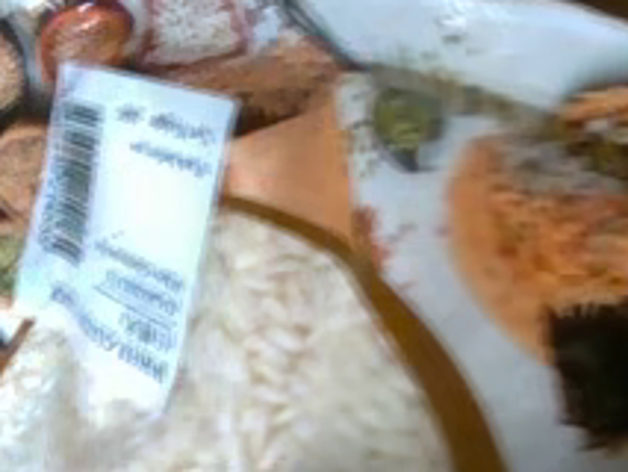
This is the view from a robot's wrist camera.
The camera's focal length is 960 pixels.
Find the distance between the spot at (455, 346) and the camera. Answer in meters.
About 0.091 m.

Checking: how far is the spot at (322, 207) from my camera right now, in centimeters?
About 10.7 cm.

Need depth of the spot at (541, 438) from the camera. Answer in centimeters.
About 8.4 cm.

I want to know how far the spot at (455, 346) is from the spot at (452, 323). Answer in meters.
About 0.002 m.

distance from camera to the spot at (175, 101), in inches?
About 5.2 in.

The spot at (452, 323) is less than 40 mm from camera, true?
No.

